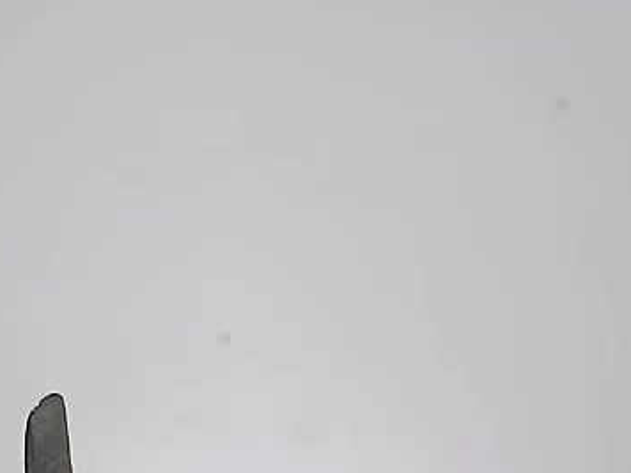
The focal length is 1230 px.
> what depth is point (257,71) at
348 mm
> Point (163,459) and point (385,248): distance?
80 mm
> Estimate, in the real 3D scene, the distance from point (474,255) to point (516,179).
28 mm
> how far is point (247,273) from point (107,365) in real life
43 mm
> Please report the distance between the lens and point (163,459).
290 mm
